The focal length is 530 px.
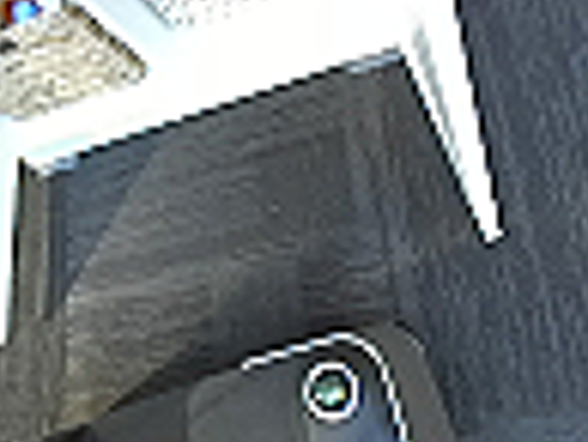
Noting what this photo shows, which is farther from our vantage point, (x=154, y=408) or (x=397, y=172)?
(x=397, y=172)

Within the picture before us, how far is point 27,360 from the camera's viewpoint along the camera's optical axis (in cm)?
103.0

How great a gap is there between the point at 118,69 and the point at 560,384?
2.717 feet

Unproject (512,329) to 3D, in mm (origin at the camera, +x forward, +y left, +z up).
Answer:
(704, -300, -150)

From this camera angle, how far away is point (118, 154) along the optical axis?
108.1cm

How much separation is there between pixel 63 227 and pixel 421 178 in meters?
0.713

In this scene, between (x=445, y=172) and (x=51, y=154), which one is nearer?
(x=445, y=172)

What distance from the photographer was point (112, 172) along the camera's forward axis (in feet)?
3.523

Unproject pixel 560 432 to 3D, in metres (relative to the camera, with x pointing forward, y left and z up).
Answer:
(0.645, -0.342, -0.272)

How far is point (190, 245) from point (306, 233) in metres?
0.221

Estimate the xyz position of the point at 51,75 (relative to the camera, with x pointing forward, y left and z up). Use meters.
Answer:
(0.914, 0.401, 0.241)

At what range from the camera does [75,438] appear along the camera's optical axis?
0.659 meters

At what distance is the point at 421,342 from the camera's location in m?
0.748

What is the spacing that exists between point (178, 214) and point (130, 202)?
0.384 ft

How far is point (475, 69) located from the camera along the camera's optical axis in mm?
817

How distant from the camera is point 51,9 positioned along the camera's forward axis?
0.848 metres

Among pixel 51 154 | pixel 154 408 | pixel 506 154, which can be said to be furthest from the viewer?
pixel 51 154

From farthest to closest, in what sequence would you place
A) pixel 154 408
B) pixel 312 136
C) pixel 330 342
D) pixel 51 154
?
1. pixel 51 154
2. pixel 312 136
3. pixel 154 408
4. pixel 330 342

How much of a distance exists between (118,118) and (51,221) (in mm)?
267

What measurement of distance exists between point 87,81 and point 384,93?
0.500 meters

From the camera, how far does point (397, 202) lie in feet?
2.705

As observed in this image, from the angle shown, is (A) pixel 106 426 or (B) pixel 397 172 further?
(B) pixel 397 172

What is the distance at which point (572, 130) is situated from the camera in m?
0.747
